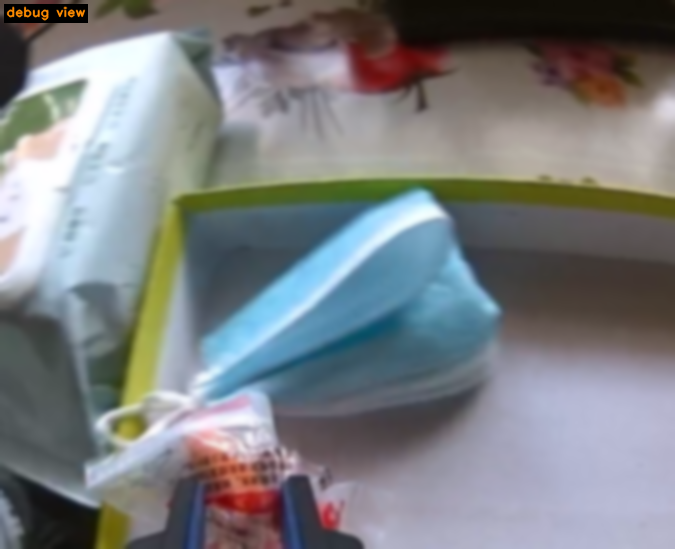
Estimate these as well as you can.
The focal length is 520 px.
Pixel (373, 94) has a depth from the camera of 8.5 in.
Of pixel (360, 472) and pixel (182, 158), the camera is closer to pixel (360, 472).
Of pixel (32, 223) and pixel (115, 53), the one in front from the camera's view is pixel (32, 223).
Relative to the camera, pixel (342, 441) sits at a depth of 5.9 in.
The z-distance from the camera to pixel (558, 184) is 5.7 in.
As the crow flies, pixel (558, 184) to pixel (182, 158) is 5.0 in.
